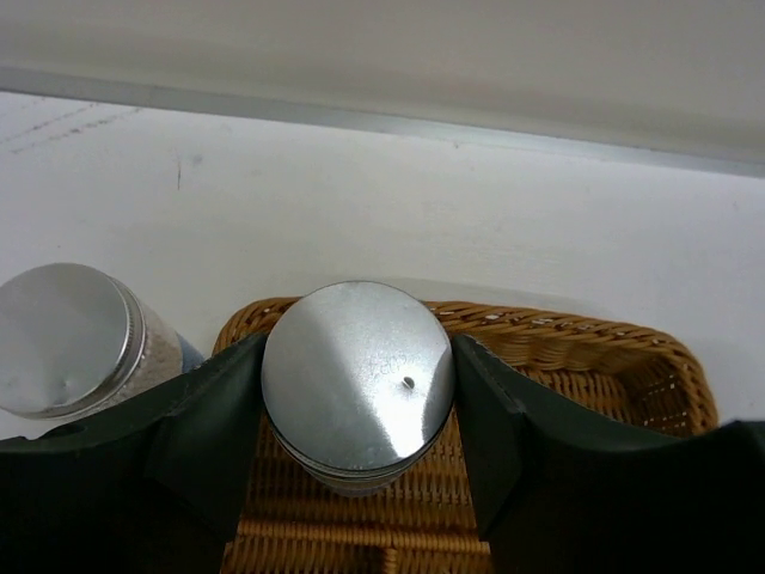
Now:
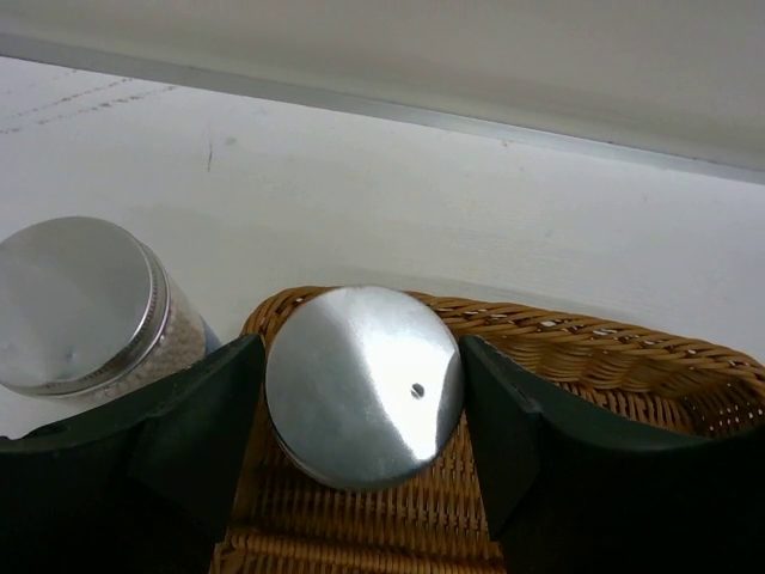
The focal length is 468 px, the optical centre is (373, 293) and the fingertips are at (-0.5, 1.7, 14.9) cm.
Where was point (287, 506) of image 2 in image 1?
[269, 492]
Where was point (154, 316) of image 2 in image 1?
[133, 344]
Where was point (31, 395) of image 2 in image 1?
[35, 418]
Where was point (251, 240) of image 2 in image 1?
[222, 254]
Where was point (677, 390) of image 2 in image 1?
[613, 367]
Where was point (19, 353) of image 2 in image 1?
[22, 384]
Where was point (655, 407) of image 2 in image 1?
[595, 383]
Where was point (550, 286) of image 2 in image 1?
[502, 278]
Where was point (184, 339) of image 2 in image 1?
[162, 358]
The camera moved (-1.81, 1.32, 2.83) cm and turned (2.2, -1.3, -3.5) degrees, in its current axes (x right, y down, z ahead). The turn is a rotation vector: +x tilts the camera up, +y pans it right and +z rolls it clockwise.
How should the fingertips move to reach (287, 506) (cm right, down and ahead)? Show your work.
In image 1: (269, 492)
Lens distortion: small
With the camera's turn undone = (269, 492) rotated by (-2.2, 1.3, 3.5) degrees = (266, 506)
Disparity in x = 266 - 287 = -21 px
Pixels from centre = 266 - 373 = -107 px
Depth = (focal length × move right - pixels from centre × move ahead) / disparity = (468 × (-1.81) - (-107) × 2.83) / (-21) = (-847.08 - (-302.81)) / (-21) = -544.27 / (-21) = 25.9 cm
Right of the camera = (x - centre x) × depth / focal length = (287 - 373) × 25.9 / 468 = -4.8 cm
Down from the camera = (y - centre y) × depth / focal length = (506 - 293) × 25.9 / 468 = 11.8 cm
Offset = (right, down, depth) - fingertips = (-4.8, 11.8, 25.9) - (-0.5, 1.7, 14.9) = (-4.3, 10.1, 11.0) cm
Would closing now pinch that exact spot? no
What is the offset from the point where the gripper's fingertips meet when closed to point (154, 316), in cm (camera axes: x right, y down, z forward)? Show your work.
In image 1: (133, 344)
Lens distortion: small
With the camera's turn undone = (133, 344) rotated by (-2.2, 1.3, 3.5) degrees = (142, 347)
Disparity in y = 347 - 316 = 31 px
Pixels from centre = 347 - 293 = 54 px
Depth = (focal length × move down - pixels from centre × move ahead) / disparity = (468 × 1.32 - 54 × 2.83) / 31 = (617.76 - 152.82) / 31 = 464.94 / 31 = 15.0 cm
Right of the camera = (x - centre x) × depth / focal length = (154 - 373) × 15.0 / 468 = -7.0 cm
Down from the camera = (y - centre y) × depth / focal length = (316 - 293) × 15.0 / 468 = 0.7 cm
Offset = (right, down, depth) - fingertips = (-7.0, 0.7, 15.0) - (-0.5, 1.7, 14.9) = (-6.5, -1.0, 0.1) cm
Would closing now pinch that exact spot? no
